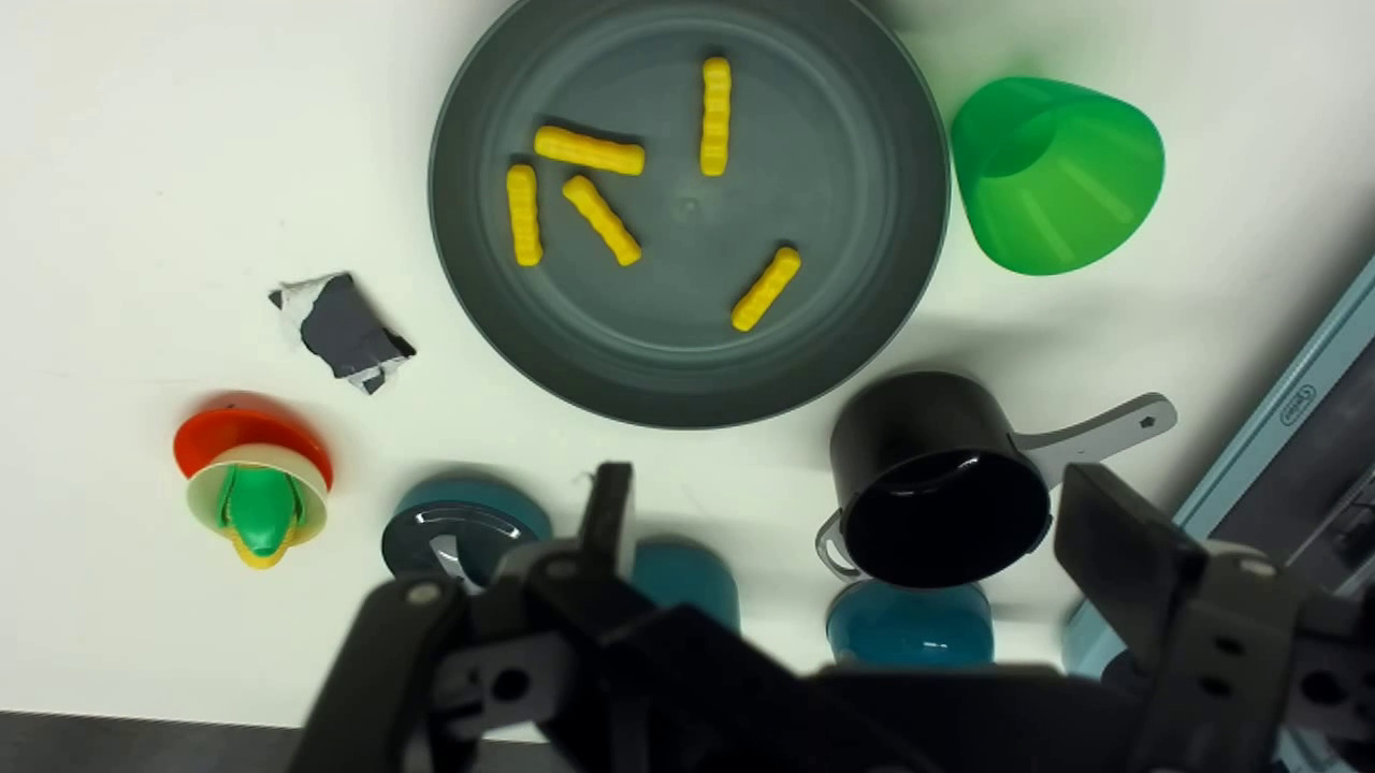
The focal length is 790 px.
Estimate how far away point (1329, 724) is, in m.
0.11
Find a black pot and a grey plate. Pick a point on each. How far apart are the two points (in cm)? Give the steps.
Black pot: pixel (913, 429), depth ≈ 42.5 cm
Grey plate: pixel (688, 403), depth ≈ 46.1 cm
Offset across the image ≈ 12.3 cm
Depth offset = 46.1 − 42.5 = 3.6 cm
Total distance = √(offset across the image² + depth offset²) = √(12.3² + 3.6²) = 12.8 cm
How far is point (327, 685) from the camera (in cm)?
9.2
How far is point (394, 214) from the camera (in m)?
0.42
